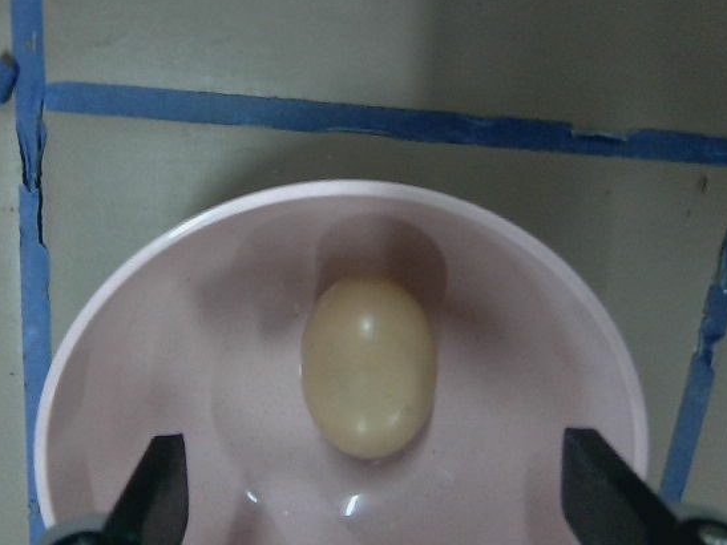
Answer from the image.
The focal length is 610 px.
The hand-frame displacement from the fingertips to the egg at pixel (368, 344) is 0.2 cm right, 2.1 cm up and 2.3 cm forward.
